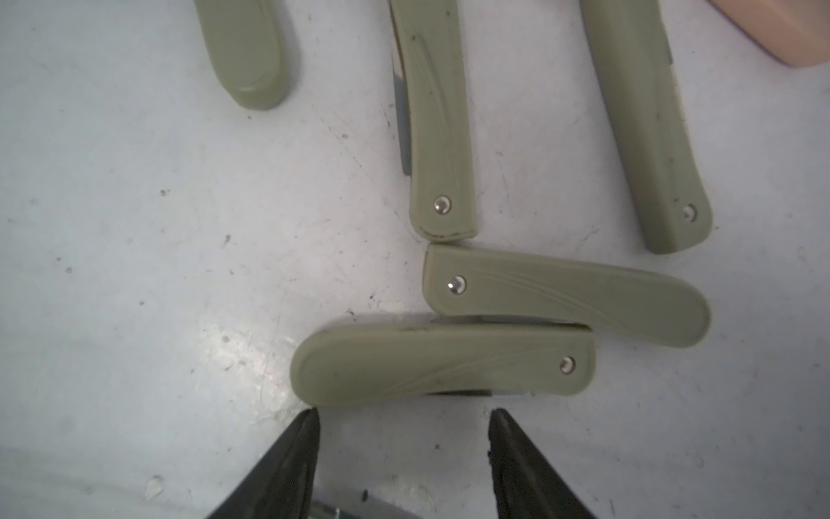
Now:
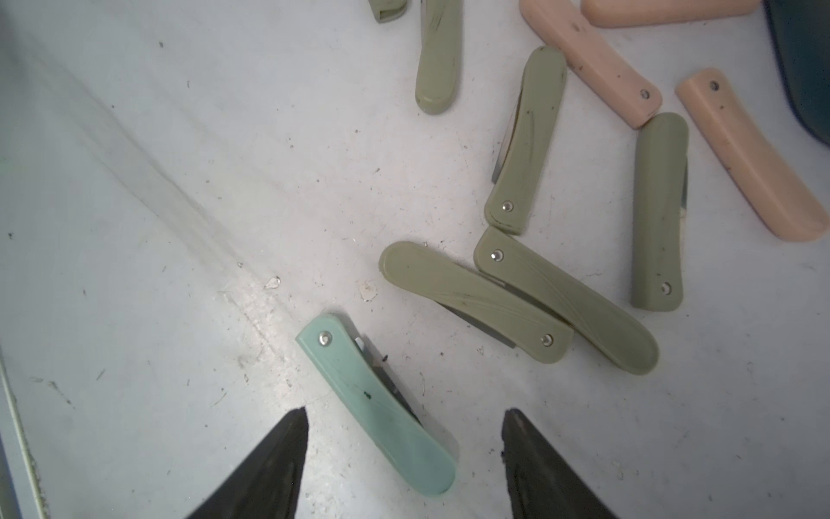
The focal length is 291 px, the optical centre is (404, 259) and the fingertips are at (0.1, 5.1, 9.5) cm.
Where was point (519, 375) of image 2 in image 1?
[545, 416]
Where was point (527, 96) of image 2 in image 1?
[401, 12]
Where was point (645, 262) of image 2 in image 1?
[653, 188]
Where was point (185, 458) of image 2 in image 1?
out of view
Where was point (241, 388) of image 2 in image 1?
out of view
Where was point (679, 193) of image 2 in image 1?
[667, 65]
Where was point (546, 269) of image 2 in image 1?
[528, 270]
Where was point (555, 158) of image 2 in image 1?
[481, 91]
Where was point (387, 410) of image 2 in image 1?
out of view
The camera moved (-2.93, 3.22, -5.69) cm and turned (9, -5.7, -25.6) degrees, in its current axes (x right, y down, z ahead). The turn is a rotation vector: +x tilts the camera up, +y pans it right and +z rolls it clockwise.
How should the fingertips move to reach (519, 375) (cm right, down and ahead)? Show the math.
In image 1: (545, 416)
Lens distortion: small
Corrected for the turn = (545, 416) rotated by (-9, 5.7, 25.6) degrees = (493, 552)
Parallax in y = 552 - 375 = 177 px
Pixels from centre = 552 - 259 = 293 px
Depth = (focal length × move down - pixels from centre × move ahead) / parallax = (291 × 3.22 - 293 × (-5.69)) / 177 = (937.02 - (-1667.17)) / 177 = 2604.19 / 177 = 14.7 cm
Right of the camera ≈ 5.9 cm
Down from the camera ≈ 5.5 cm
From the fingertips = (right, down, depth) - fingertips = (5.9, 5.5, 14.7) - (0.1, 5.1, 9.5) = (5.8, 0.4, 5.2) cm
Is that point where the fingertips would close? no
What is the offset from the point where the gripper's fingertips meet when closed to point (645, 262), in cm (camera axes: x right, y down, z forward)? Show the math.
In image 1: (653, 188)
Lens distortion: small
Corrected for the turn = (653, 188) rotated by (-9, 5.7, 25.6) degrees = (705, 361)
Parallax in y = 361 - 262 = 99 px
Pixels from centre = 361 - 259 = 102 px
Depth = (focal length × move down - pixels from centre × move ahead) / parallax = (291 × 3.22 - 102 × (-5.69)) / 99 = (937.02 - (-580.38)) / 99 = 1517.4 / 99 = 15.3 cm
Right of the camera = (x - centre x) × depth / focal length = (645 - 404) × 15.3 / 291 = 12.7 cm
Down from the camera = (y - centre y) × depth / focal length = (262 - 259) × 15.3 / 291 = 0.2 cm
From the fingertips = (right, down, depth) - fingertips = (12.7, 0.2, 15.3) - (0.1, 5.1, 9.5) = (12.6, -4.9, 5.8) cm
Is that point where the fingertips would close? no
